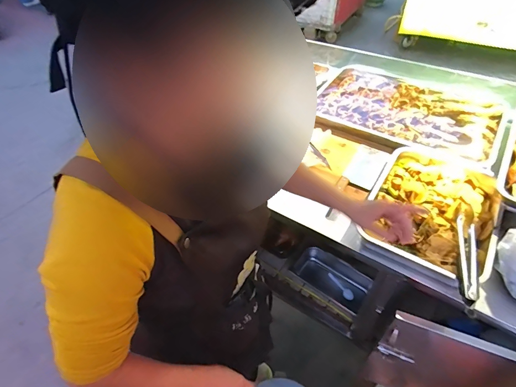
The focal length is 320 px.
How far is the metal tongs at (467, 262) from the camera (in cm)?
72.8
